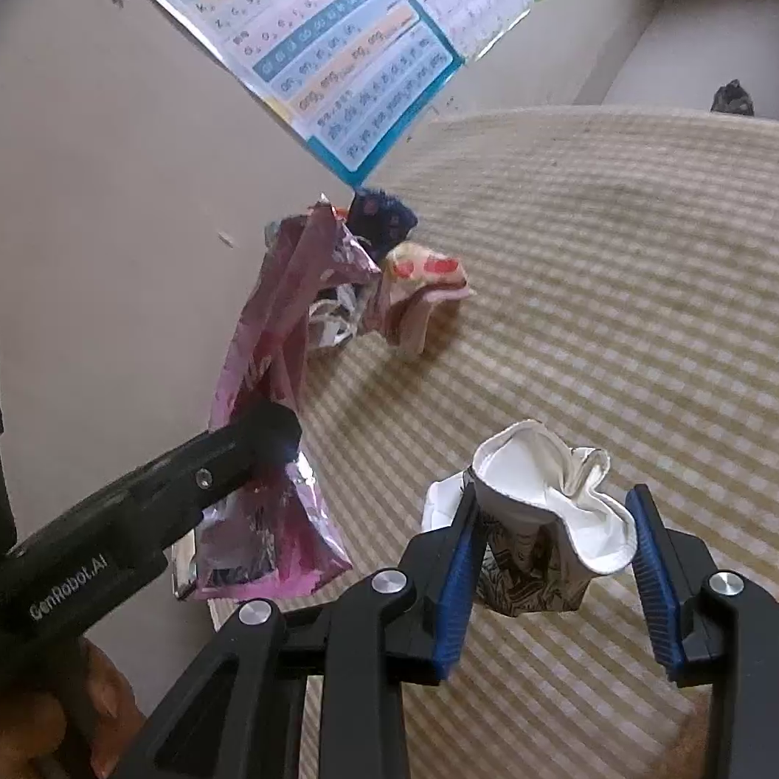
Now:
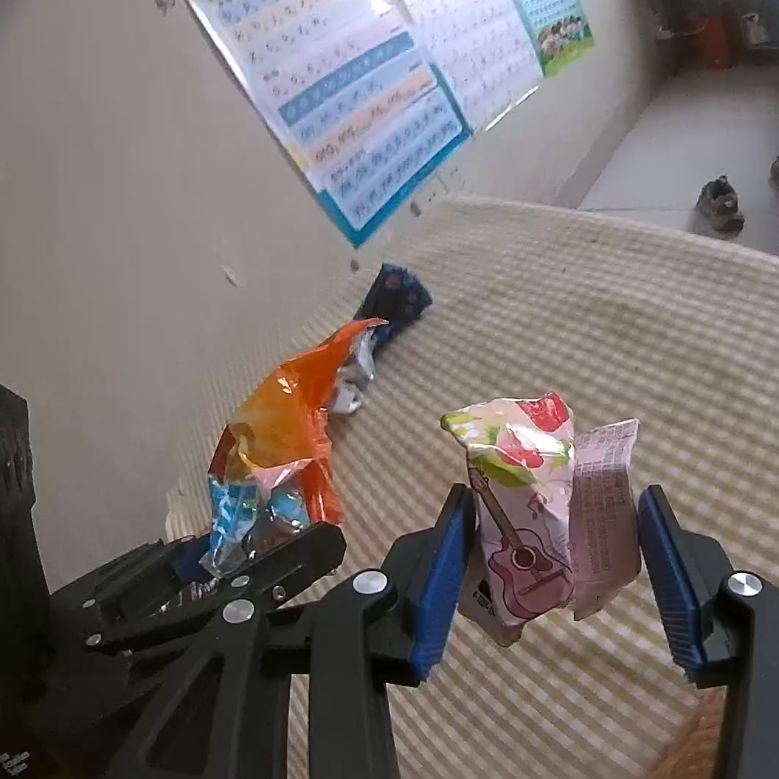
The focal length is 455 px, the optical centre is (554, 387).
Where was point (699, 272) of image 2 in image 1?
[704, 145]
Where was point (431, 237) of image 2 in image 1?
[418, 159]
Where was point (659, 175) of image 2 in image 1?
[669, 86]
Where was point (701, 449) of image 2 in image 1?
[721, 337]
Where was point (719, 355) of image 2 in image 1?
[734, 229]
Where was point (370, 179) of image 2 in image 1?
[361, 119]
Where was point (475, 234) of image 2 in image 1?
[462, 147]
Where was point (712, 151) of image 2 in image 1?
[722, 59]
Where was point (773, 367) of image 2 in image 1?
out of view
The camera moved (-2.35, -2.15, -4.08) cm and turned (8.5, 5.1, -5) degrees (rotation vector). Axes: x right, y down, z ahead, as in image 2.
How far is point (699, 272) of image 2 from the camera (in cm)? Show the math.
In image 1: (704, 145)
Lens distortion: too large to triangulate
Depth by eye ≈ 31.1 cm
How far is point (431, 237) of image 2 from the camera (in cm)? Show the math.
In image 1: (418, 159)
Lens distortion: too large to triangulate
Depth by eye ≈ 48.9 cm
